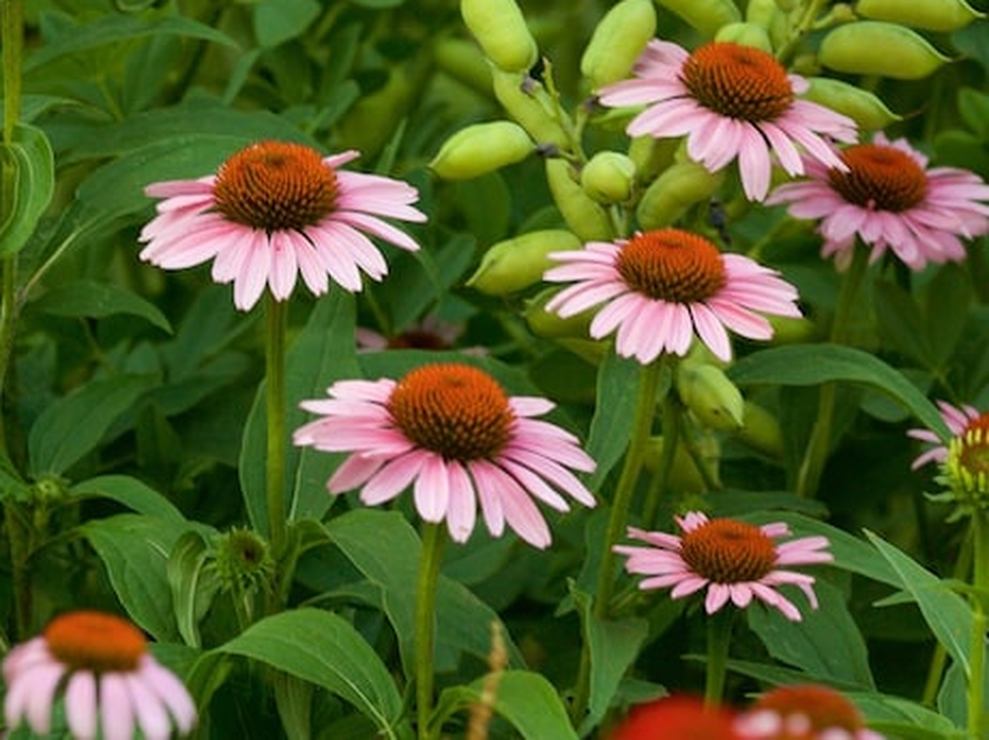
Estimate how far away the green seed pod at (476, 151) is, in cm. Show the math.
Edge pixels: (428, 168), (529, 135)
Real span ~ 3.3 cm
Span in pixels = sqrt((529 - 428)**2 + (168 - 135)**2) = 106 px
Focal length ~ 9880 px
Distance = focal length * real span / span in pixels = 9880 * 3.3 / 106 = 307.6 cm
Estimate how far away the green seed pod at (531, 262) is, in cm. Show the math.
Edge pixels: (467, 286), (576, 236)
Real span ~ 3.8 cm
Span in pixels = sqrt((576 - 467)**2 + (286 - 236)**2) = 120 px
Distance = focal length * real span / span in pixels = 9880 * 3.8 / 120 = 312.9 cm
